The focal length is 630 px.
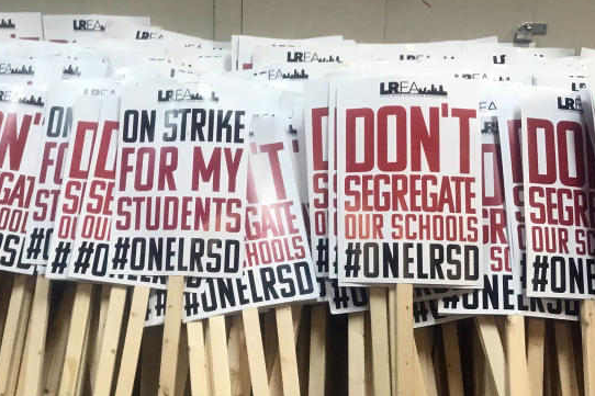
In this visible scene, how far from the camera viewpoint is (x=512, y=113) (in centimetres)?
143

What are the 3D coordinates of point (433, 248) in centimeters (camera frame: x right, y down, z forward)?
(28, 10, 136)

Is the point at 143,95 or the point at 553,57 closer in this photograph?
the point at 143,95

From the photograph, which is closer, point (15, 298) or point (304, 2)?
point (15, 298)

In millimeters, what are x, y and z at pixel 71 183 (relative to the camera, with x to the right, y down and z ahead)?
(-514, -32, 1392)

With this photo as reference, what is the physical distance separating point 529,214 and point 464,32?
968 millimetres

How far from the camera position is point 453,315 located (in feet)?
4.62

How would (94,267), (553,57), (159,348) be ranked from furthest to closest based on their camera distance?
(553,57) → (159,348) → (94,267)

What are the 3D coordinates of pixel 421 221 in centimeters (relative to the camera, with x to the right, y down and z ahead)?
(25, 5, 136)

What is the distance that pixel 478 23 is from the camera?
216cm

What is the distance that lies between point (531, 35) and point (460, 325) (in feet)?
3.46

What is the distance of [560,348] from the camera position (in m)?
1.49

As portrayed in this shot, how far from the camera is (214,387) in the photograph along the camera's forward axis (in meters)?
1.37

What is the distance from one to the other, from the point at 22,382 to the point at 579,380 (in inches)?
50.4

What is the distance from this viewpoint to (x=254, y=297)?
53.9 inches

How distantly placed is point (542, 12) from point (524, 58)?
1.12ft

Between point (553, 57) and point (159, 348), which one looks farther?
point (553, 57)

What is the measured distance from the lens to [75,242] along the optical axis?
136cm

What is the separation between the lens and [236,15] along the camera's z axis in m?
2.12

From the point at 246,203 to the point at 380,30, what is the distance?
1.05m

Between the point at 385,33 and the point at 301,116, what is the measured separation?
86 cm

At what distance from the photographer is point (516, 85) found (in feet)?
4.79

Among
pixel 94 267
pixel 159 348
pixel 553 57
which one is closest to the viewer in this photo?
pixel 94 267
